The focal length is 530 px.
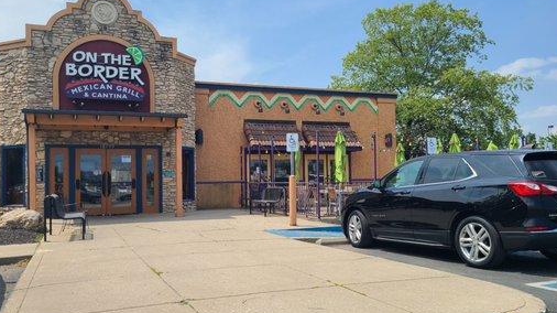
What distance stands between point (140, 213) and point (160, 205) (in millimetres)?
704

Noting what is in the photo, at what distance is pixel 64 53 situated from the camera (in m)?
16.8

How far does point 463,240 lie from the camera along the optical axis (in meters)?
8.09

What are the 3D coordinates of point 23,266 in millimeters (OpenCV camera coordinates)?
(-4140, 1780, 8583)

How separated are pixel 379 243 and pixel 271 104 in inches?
450

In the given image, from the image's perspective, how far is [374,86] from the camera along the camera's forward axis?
141 ft

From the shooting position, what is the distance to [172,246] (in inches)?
378

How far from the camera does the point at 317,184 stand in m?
14.7

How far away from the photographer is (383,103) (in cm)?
2336

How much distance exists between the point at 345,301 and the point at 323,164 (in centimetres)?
1645

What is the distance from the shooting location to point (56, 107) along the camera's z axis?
16581 mm

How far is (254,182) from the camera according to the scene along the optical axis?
18.8m

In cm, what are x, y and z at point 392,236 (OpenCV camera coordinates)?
(199, 140, 938)

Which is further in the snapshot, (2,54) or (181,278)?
(2,54)

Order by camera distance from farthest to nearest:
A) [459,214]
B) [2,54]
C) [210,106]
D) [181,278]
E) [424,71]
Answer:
1. [424,71]
2. [210,106]
3. [2,54]
4. [459,214]
5. [181,278]

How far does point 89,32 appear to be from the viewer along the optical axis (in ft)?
56.0

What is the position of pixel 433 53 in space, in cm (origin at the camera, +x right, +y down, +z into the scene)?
(1225, -816, 4254)

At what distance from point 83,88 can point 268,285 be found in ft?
41.6

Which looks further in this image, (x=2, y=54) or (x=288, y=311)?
(x=2, y=54)

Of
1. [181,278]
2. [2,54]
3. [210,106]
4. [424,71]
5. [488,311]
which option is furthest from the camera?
[424,71]

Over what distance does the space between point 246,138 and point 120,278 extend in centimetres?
1407

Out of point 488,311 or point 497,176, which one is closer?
point 488,311

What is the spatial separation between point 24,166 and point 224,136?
704 centimetres
